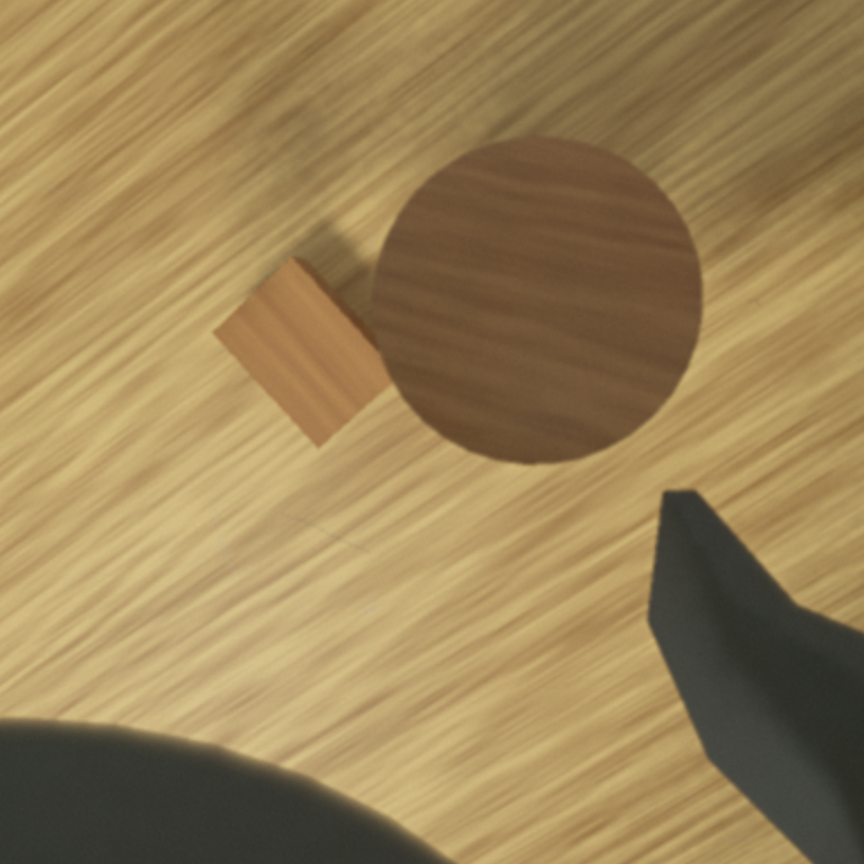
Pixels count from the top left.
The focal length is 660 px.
Q: The surface at (x=595, y=721), relative to the gripper: left side or right side? Format: JSON
A: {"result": "right"}
Q: For alignment with the cylinder, is a rightward move of the end effector required? Format: JSON
A: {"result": true}
Q: Say whether the block at (x=307, y=349) is less than 20 cm from the pincer tips. Format: JSON
A: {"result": true}
